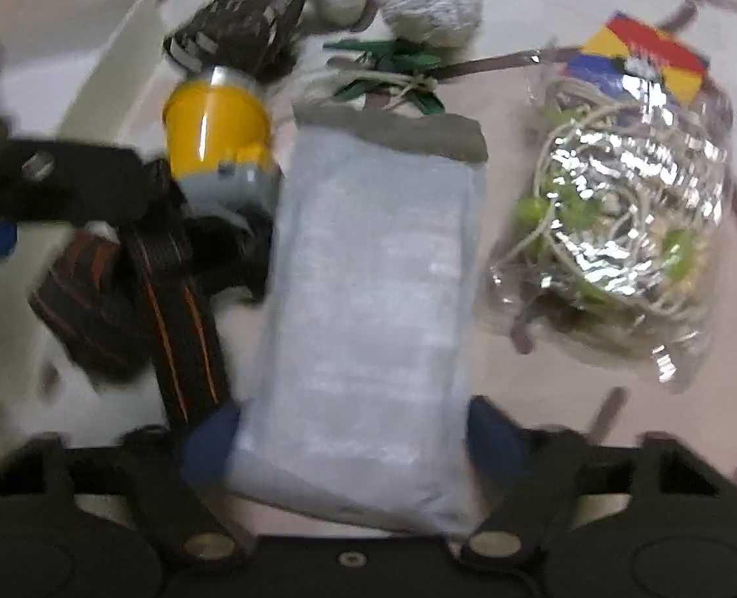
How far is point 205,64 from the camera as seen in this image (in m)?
0.219

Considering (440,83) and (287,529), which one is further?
(440,83)

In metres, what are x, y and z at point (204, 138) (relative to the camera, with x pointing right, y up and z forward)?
(-0.066, 0.065, 0.181)

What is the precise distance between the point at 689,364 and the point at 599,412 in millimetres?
41

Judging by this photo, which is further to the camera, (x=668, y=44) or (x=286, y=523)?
(x=668, y=44)

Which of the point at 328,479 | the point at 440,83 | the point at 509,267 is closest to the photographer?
the point at 328,479

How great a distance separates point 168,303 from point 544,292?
0.428ft

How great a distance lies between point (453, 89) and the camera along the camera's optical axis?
0.706 ft

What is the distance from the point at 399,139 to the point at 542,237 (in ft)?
0.189

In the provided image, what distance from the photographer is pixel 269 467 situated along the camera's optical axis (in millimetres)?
130

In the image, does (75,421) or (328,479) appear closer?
(328,479)

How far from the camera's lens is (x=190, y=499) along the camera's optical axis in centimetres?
6.6

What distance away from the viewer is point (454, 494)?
0.127m

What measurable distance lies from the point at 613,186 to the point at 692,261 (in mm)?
36

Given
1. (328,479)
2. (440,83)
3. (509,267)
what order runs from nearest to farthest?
(328,479), (509,267), (440,83)

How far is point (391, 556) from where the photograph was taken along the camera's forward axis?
56 millimetres

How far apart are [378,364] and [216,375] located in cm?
5.5

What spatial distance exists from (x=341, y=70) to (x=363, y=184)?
116mm

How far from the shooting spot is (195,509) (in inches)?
2.53

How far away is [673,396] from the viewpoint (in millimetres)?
145

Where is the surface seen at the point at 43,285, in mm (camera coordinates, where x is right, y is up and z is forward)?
(-126, 5, 158)

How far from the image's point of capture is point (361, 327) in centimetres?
13.9

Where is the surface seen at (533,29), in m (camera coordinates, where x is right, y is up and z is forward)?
(0.090, 0.146, 0.225)
